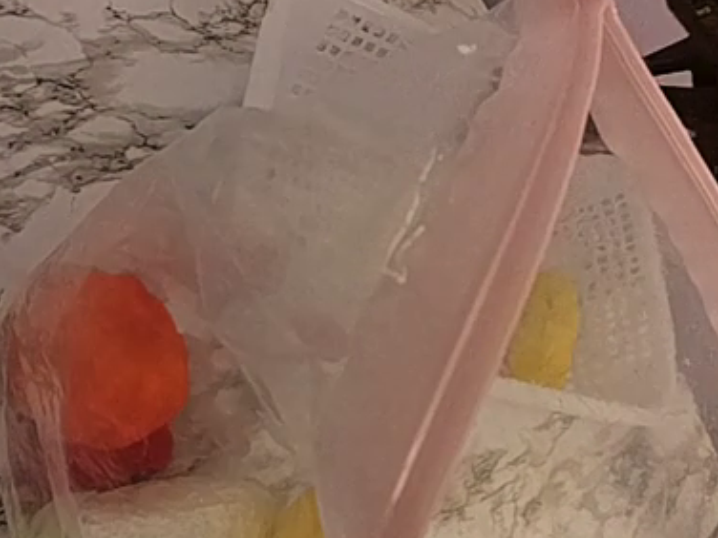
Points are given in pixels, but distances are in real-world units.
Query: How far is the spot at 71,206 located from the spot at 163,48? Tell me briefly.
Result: Close to 15.4 centimetres.
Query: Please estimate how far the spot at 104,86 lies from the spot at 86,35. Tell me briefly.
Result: ~4.9 centimetres
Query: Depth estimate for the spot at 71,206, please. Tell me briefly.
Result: Roughly 36.3 centimetres from the viewpoint.
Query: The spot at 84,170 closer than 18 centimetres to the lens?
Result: no
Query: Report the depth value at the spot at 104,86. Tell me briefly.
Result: It's 40.8 centimetres away.
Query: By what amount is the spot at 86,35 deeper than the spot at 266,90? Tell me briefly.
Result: The gap is 7.0 centimetres.
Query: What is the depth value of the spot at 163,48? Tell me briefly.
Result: The spot at 163,48 sits about 44.7 centimetres away.
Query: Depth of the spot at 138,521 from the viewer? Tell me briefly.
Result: Maybe 21.2 centimetres.
